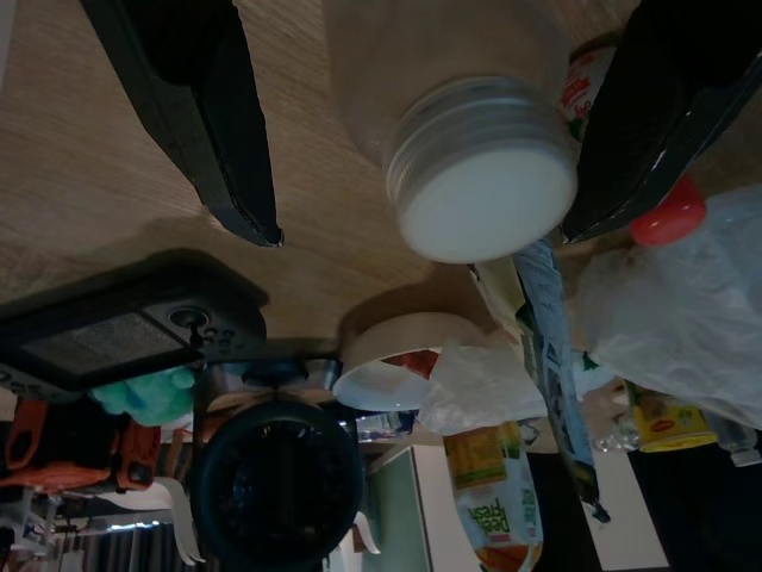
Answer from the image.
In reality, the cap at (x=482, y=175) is 3.1 centimetres wide.
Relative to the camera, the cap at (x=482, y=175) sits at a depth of 7.7 centimetres.
